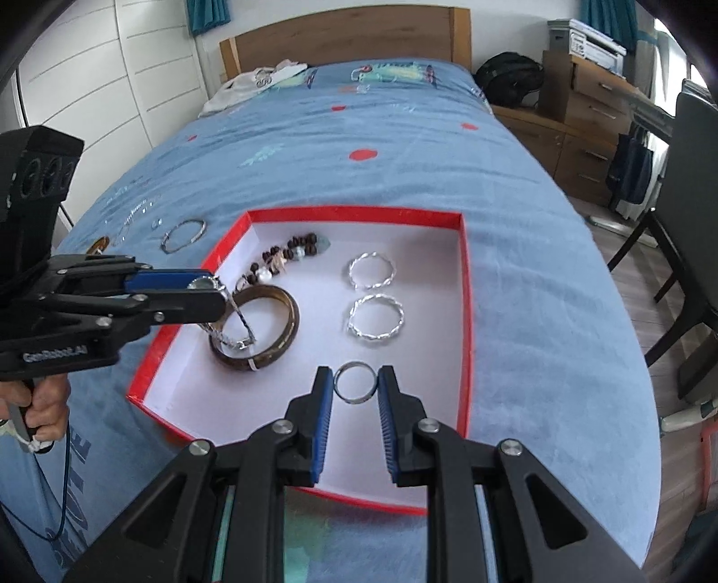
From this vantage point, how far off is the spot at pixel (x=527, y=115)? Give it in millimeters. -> 924 mm.
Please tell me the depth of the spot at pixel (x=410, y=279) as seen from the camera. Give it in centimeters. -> 21.2 cm.
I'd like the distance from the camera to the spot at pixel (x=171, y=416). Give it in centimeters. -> 15.9 cm.
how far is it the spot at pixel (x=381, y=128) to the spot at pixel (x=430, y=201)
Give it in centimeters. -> 31.2 cm.
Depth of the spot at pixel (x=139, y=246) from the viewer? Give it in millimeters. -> 305 mm.
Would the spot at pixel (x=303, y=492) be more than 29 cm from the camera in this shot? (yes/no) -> No.
